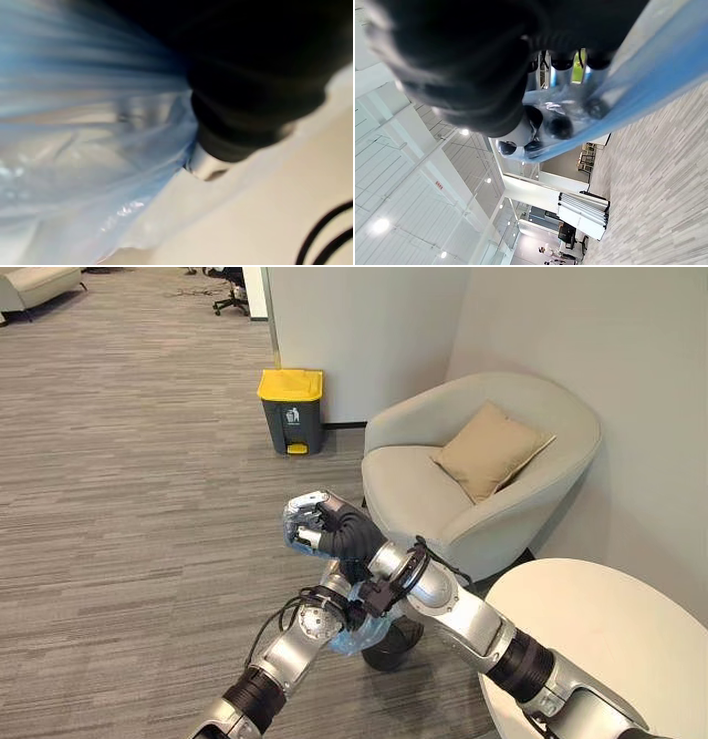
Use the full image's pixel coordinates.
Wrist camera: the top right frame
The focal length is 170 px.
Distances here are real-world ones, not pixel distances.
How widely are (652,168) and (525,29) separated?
2.17m

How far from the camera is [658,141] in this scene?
1.77 metres

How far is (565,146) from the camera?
10.8cm

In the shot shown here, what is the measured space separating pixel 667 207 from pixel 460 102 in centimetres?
182.6

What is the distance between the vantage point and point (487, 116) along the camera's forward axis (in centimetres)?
5.8

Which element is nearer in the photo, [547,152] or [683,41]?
[683,41]

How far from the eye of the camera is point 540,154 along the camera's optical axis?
0.10 metres

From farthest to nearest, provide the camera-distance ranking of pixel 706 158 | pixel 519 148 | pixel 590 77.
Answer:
pixel 706 158 > pixel 519 148 > pixel 590 77

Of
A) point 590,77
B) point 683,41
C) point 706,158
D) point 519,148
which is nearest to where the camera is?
point 683,41

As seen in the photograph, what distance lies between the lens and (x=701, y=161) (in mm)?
1136

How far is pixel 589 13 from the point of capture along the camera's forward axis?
47mm

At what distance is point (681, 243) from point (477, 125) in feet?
5.36

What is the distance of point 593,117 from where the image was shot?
88 mm

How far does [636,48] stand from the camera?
0.06 m

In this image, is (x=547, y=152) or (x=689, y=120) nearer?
(x=547, y=152)

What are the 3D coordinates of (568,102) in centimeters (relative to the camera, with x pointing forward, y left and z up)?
(9.1, -2.3, 2.0)

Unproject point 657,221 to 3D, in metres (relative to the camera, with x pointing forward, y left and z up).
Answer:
(1.443, -1.117, -0.673)

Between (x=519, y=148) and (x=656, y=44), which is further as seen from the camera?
(x=519, y=148)

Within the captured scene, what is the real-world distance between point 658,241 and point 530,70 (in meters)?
1.83

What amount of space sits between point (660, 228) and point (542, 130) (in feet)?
5.98

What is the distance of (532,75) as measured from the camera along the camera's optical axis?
130 mm

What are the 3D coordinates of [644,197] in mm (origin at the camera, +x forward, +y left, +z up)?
(1753, -1223, -580)

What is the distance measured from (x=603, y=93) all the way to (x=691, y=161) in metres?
1.65
